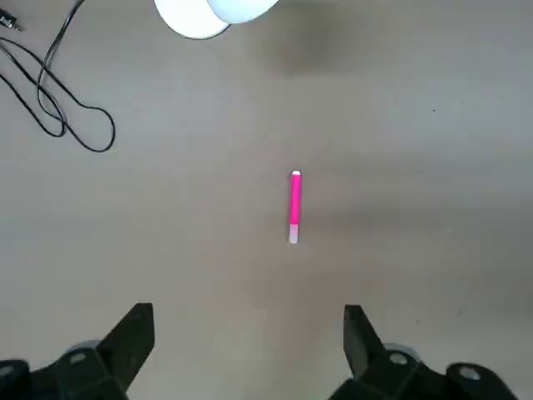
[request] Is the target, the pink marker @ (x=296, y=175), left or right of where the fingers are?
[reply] right
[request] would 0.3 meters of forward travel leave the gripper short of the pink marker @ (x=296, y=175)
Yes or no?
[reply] yes
